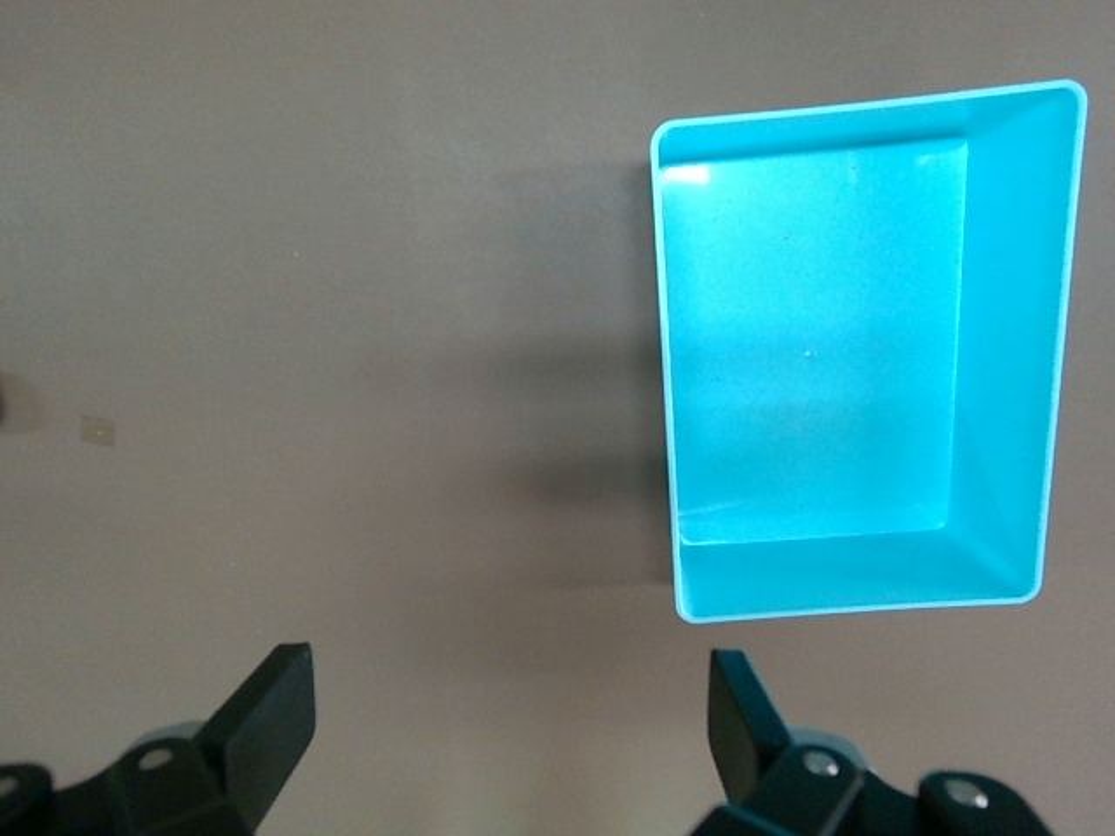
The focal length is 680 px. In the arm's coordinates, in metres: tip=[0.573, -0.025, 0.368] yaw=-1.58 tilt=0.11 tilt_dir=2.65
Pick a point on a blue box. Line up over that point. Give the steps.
Blue box: pixel (864, 260)
Spot straight below the gripper: (567, 395)
Gap right in the image ≈ 0.218 m
Gap up in the image ≈ 0.100 m
Image right, in the arm's axes = (cos(yaw), sin(yaw)) = (cos(-1.58), sin(-1.58)) = (-0.009, -1.000)
Image up, in the arm's axes = (-sin(yaw), cos(yaw)) = (1.000, -0.009)
Move = gap right × image right + gap up × image up = 0.218 × (-0.009, -1.000) + 0.100 × (1.000, -0.009) = (0.098, -0.219) m
Target = tip + move = (0.573, -0.025) + (0.098, -0.219) = (0.671, -0.244) m
Length of the move = √(0.098² + (-0.219)²) = 0.240 m
Lined up before moving (within 0.02 m)? 0.240 ≥ 0.02, so no
